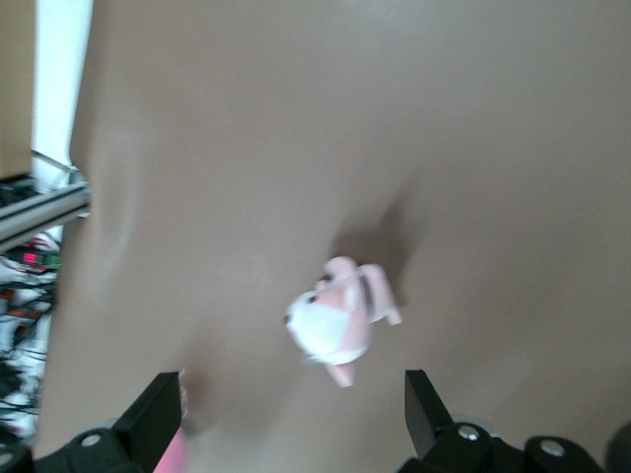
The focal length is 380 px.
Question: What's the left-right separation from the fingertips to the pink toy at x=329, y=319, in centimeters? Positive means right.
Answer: 2.9

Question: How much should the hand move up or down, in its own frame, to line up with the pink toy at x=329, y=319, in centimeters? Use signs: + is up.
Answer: -8.4

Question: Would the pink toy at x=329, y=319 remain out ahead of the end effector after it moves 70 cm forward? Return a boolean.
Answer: False

